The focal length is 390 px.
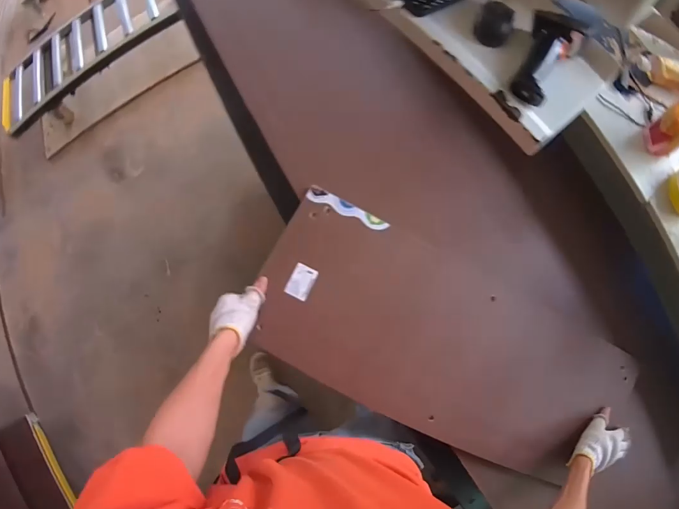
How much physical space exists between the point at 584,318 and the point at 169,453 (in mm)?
734

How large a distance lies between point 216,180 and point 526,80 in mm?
1437

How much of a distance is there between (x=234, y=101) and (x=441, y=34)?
1.697 feet

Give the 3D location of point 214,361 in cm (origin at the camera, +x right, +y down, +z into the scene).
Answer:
(-18.6, 16.1, 55.2)

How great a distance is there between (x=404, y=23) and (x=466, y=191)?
33.5 centimetres

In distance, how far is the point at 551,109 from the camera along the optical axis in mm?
432

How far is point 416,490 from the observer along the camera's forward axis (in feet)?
1.35

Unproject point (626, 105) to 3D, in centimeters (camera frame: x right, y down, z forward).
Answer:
(57.5, -29.3, 59.2)

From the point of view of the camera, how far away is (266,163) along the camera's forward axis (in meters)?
0.78

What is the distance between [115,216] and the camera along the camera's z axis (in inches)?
64.03

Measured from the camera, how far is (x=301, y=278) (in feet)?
2.33

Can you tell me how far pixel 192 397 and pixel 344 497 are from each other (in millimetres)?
247

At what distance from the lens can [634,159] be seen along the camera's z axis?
57.2 centimetres

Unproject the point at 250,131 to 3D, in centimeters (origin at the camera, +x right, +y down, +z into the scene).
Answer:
(-19.3, -25.9, 79.4)

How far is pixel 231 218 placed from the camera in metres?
1.63

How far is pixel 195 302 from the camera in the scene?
62.61 inches

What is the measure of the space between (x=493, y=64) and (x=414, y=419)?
1.943 feet

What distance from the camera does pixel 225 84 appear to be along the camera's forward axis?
819 millimetres
